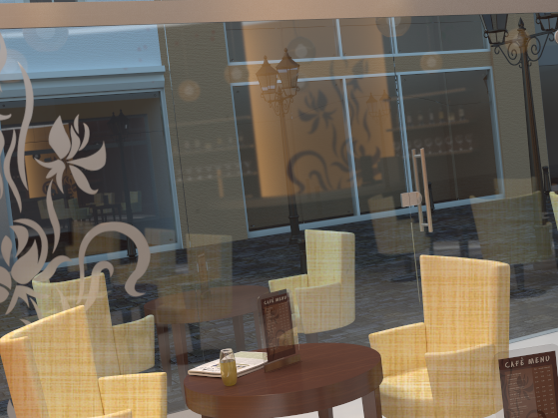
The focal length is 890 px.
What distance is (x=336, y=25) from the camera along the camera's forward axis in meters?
6.02

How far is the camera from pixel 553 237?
22.3 feet

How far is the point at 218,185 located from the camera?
5.68 meters

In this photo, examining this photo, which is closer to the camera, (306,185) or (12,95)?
(12,95)

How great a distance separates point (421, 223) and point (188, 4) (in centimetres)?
224

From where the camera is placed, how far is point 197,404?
371 centimetres

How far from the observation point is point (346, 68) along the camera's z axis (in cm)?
605

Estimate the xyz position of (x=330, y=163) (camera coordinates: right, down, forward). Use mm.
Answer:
(354, -313, 6004)

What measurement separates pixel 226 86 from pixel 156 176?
738 mm

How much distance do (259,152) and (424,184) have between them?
4.16ft

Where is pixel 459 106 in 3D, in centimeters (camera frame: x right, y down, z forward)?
(133, -76, 643)

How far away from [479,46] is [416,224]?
1.44 m

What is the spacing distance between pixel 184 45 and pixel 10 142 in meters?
1.21

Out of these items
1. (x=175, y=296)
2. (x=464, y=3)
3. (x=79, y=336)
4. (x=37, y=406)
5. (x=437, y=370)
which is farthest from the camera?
(x=464, y=3)

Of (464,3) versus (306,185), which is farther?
(464,3)

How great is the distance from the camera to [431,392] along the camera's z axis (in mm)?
3872

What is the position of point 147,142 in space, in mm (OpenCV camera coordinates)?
(-803, -411, 5496)

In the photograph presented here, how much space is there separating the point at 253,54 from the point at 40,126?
1.42 meters

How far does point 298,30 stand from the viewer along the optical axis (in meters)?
5.90

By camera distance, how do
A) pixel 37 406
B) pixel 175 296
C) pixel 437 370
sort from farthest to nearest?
1. pixel 175 296
2. pixel 437 370
3. pixel 37 406

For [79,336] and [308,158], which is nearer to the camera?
[79,336]

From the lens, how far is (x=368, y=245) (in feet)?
20.1

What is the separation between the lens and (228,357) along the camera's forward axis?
12.2 feet
